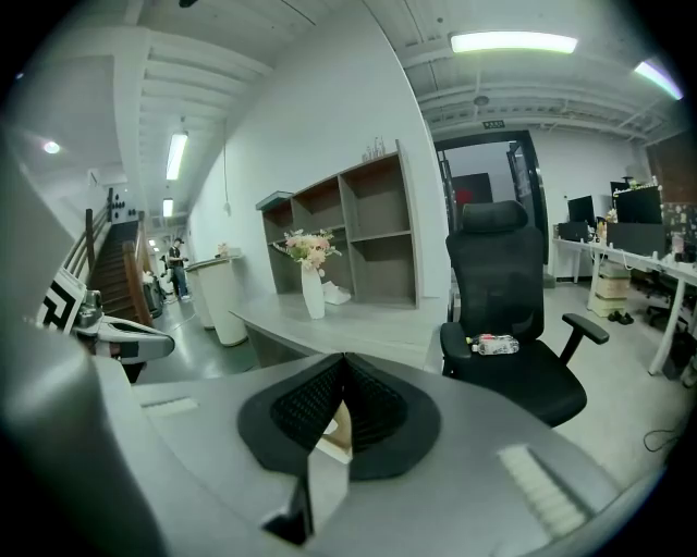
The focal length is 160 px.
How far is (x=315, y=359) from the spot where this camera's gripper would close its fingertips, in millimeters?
17

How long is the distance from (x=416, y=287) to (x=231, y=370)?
4.069 feet

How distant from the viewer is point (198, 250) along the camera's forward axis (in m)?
2.727

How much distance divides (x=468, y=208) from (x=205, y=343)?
230.3 cm

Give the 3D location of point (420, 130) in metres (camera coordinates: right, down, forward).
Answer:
(0.292, -0.557, 0.484)

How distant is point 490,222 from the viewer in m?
0.633

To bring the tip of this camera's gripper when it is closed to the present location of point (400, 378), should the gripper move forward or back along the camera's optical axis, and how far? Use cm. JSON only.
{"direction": "back", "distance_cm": 3.3}

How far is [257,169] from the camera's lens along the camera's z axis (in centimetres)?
108.3

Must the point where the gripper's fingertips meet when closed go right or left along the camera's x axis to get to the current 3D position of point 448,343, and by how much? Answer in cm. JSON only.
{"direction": "right", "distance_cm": 33.3}

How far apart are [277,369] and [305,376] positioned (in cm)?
1.8

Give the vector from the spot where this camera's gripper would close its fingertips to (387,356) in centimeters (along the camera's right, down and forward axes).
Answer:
(10.1, 13.5, 23.7)

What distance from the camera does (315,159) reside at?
0.772 m

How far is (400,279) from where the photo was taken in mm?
690

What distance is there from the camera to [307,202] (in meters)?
0.853

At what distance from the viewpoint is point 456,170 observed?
2564 millimetres

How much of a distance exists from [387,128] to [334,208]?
434 mm

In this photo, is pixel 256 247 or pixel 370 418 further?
pixel 256 247

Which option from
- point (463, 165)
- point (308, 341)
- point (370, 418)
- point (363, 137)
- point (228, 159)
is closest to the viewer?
point (370, 418)

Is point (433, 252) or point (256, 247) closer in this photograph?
point (433, 252)

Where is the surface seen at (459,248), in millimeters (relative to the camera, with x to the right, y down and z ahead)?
(573, -125, 731)

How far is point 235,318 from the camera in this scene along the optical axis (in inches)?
48.39

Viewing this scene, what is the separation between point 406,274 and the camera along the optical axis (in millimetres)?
670

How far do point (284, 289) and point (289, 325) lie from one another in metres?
0.553

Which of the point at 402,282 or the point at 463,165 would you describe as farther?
the point at 463,165

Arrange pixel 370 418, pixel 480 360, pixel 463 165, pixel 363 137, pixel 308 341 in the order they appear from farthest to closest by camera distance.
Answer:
pixel 463 165 → pixel 363 137 → pixel 480 360 → pixel 308 341 → pixel 370 418

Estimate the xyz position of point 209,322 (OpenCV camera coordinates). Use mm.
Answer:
(-1532, 558, 1507)

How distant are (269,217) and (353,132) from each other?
2.311 feet
